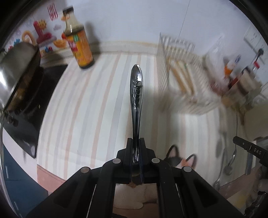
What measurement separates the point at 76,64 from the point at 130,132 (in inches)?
13.91

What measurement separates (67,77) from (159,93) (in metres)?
0.343

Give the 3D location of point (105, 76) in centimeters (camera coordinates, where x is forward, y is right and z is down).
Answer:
(31.8, -9.6, -12.4)

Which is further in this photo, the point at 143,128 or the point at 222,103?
the point at 222,103

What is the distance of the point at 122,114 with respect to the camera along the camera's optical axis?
10.71 inches

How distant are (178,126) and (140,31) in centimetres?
33.7

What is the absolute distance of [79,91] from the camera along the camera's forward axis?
0.968ft

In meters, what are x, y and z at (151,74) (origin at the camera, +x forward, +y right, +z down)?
(0.324, 0.057, -0.129)

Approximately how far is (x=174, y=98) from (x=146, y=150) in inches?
5.44

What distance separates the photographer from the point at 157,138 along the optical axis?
0.252 m

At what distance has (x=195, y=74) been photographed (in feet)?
1.098

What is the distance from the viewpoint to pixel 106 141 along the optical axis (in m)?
0.246

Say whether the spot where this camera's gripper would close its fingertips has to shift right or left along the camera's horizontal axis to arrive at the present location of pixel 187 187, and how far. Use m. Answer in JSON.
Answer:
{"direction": "right", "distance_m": 0.032}

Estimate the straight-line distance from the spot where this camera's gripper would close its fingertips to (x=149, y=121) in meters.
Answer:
0.144

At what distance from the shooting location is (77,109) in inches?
10.78

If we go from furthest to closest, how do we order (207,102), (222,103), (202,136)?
1. (222,103)
2. (202,136)
3. (207,102)

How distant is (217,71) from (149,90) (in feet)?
0.813

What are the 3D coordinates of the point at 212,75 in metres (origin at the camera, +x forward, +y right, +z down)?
(0.294, 0.302, -0.145)

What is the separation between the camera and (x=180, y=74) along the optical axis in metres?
0.327

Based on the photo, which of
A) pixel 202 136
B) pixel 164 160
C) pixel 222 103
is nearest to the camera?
pixel 164 160

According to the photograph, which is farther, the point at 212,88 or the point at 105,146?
the point at 212,88

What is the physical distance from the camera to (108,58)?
1.151ft

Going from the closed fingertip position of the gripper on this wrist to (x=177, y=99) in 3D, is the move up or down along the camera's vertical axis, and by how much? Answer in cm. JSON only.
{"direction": "up", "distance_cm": 6.3}

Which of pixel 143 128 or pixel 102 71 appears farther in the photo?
pixel 102 71

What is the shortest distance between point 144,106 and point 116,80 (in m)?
0.125

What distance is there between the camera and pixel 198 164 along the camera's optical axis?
225 millimetres

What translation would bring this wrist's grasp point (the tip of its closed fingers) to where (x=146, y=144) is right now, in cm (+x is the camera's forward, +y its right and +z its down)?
(11.5, 3.0, 4.3)
